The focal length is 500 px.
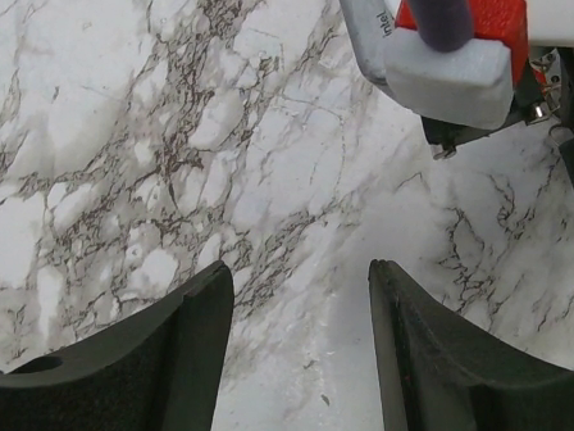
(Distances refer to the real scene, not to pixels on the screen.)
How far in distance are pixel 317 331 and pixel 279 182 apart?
0.082 m

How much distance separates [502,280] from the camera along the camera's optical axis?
0.244 meters

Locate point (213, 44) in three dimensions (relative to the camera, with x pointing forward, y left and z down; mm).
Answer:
(294, 43, -100)

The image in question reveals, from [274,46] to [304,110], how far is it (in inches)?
1.65

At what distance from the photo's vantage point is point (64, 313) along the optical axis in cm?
30.5

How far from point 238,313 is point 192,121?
0.112m

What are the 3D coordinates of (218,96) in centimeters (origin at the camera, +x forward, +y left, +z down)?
(29.1, 3.9, -6.8)

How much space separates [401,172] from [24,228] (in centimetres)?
22.8

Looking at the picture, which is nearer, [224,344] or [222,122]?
[224,344]

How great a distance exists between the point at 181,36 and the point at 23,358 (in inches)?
8.36

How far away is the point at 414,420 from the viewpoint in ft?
0.270

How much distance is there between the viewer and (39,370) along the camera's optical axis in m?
0.074

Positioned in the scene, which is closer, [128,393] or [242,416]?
[128,393]

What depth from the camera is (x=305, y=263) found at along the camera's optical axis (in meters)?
0.271

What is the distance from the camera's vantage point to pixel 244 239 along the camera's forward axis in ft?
0.920

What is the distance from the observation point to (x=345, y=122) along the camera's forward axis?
27.1 centimetres

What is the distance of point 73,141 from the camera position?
12.30 inches

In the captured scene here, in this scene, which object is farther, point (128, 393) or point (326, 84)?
point (326, 84)

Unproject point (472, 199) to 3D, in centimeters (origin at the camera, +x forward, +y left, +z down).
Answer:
(25.1, -9.5, -0.8)

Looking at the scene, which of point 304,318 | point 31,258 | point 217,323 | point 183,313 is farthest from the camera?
point 31,258

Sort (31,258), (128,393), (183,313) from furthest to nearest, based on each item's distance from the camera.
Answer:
(31,258)
(183,313)
(128,393)

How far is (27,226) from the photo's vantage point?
1.036 ft

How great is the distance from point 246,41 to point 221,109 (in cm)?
4.2
